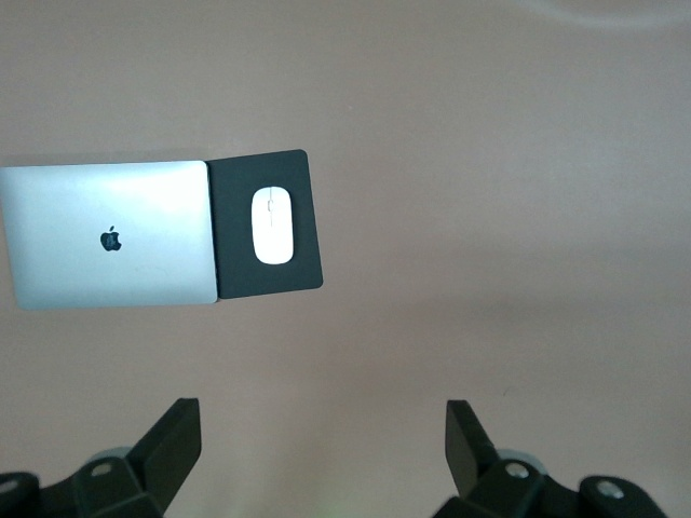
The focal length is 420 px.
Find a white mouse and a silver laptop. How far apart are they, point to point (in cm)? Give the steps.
White mouse: pixel (272, 210), depth: about 61.4 cm
Silver laptop: pixel (104, 234), depth: about 61.1 cm
Difference across the image: about 25.0 cm
Depth difference = 61.4 - 61.1 = 0.3 cm
Total distance = sqrt(difference across the image^2 + depth difference^2) = sqrt(25.0^2 + 0.3^2) = 25.0 cm
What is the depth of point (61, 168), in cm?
59.6
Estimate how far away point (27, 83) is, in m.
0.589
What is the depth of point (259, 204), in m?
0.614
